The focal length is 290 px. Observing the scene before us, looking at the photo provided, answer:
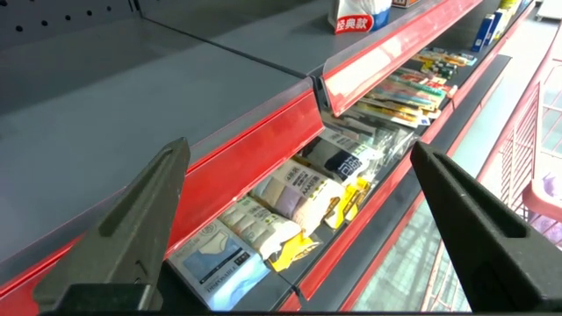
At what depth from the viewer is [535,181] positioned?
17.60 inches

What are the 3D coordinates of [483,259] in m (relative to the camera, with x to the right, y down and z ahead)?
(0.058, 0.028, 0.084)

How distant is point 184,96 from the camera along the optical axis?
0.239 metres

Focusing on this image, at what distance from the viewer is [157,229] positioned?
9.6 cm

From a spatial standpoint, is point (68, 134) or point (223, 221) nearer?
point (68, 134)

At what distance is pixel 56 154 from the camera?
192 mm

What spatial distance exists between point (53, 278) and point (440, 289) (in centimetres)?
119.9

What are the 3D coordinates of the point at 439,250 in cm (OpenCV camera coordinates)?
(60.1, 33.2, 110.7)

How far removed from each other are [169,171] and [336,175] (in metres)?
0.555

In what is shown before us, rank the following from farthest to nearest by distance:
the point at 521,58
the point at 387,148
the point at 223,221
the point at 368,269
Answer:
the point at 521,58 → the point at 368,269 → the point at 387,148 → the point at 223,221

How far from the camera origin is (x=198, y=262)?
1.753ft

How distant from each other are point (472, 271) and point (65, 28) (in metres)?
0.480

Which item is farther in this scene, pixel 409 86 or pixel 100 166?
pixel 409 86

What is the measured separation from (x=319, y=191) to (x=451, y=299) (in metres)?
0.765

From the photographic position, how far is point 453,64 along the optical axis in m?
1.195

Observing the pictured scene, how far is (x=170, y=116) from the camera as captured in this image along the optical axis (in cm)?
21.8

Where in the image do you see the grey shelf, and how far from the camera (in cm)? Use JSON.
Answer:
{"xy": [132, 96], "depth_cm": 24.3}

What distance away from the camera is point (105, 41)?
1.137ft
